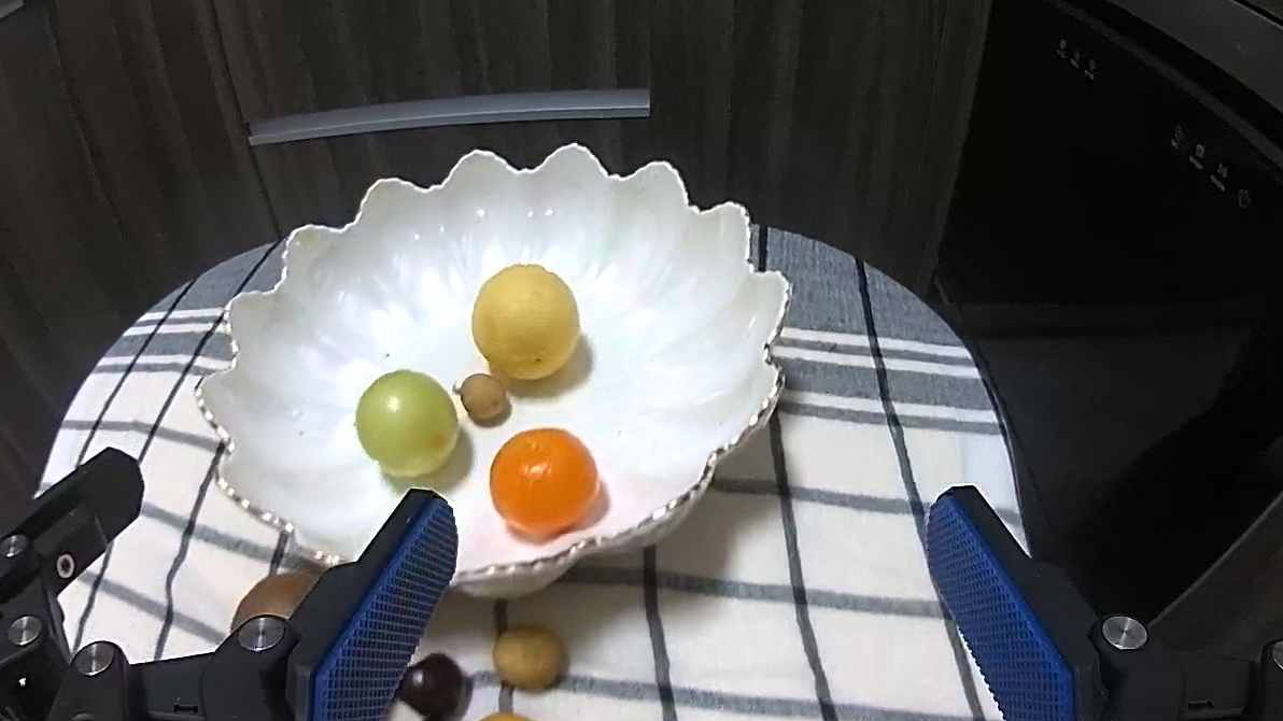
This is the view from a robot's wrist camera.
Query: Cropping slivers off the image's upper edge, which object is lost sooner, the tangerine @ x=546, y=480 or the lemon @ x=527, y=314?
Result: The lemon.
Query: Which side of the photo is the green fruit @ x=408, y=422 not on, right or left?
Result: Right.
